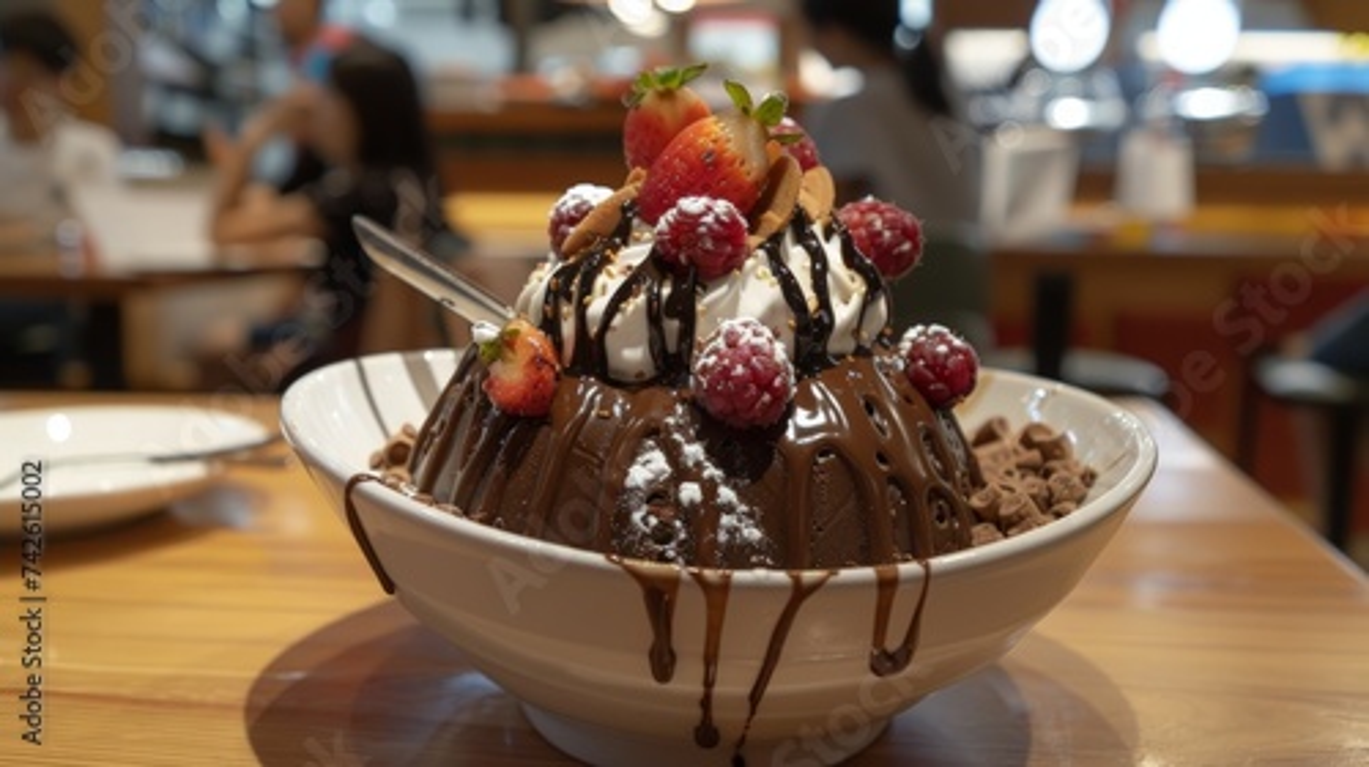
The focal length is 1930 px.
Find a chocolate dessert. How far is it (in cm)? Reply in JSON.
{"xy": [718, 376], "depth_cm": 39.8}
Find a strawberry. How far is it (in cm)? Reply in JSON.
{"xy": [715, 157], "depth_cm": 42.8}
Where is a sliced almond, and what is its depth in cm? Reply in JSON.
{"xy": [776, 201], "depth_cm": 44.3}
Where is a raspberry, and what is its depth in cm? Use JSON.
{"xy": [743, 376], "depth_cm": 39.5}
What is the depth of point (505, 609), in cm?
37.6
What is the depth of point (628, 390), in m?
0.422
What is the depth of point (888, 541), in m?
0.415
